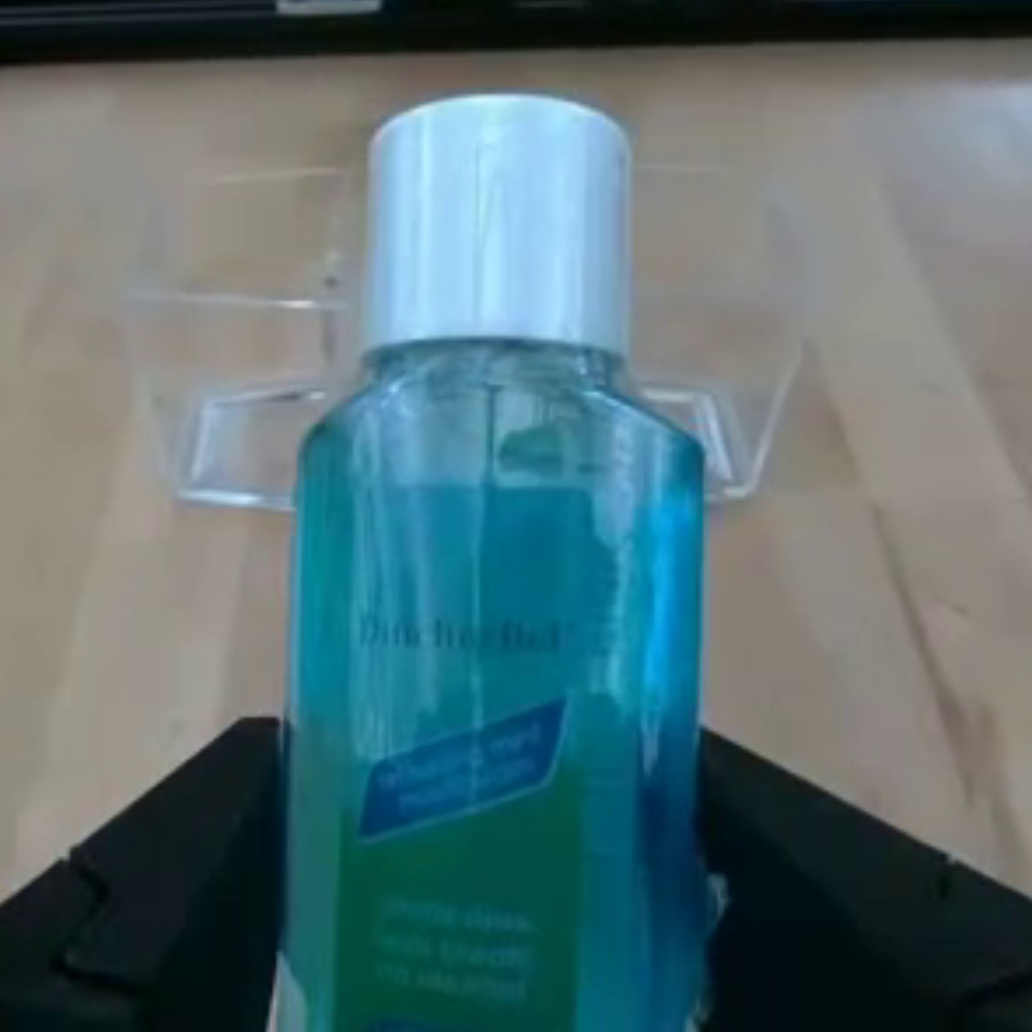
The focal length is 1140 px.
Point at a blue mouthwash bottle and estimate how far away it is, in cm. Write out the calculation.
Location: (498, 904)
Edge pixels: (294, 631), (696, 645)
Size in the image = sqrt((696 - 294)**2 + (645 - 631)**2) = 402 px
Physical size ~ 3.1 cm
Depth = focal length * physical size / size in the image = 1140 * 3.1 / 402 = 8.8 cm
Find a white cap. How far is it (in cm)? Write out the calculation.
Location: (498, 166)
Edge pixels: (371, 218), (623, 225)
Size in the image = sqrt((623 - 371)**2 + (225 - 218)**2) = 252 px
Physical size ~ 2.0 cm
Depth = focal length * physical size / size in the image = 1140 * 2.0 / 252 = 9.0 cm
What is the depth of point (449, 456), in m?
0.08
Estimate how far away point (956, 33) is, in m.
0.52
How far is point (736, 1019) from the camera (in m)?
0.09
